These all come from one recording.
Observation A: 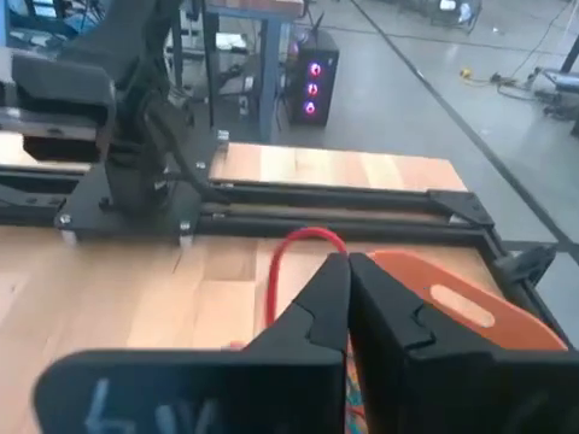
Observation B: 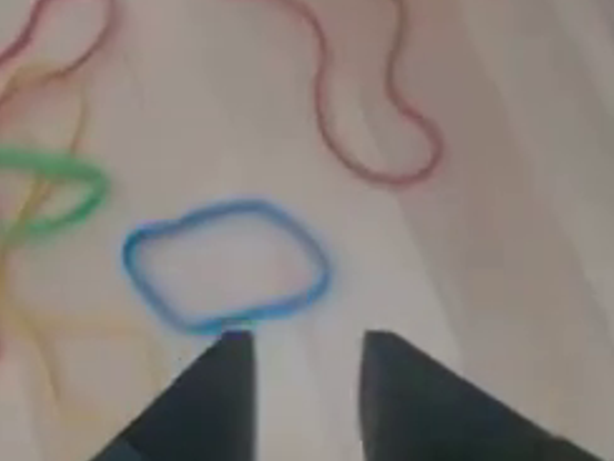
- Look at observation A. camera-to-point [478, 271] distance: 0.39 metres.
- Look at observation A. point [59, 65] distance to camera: 0.15 metres.
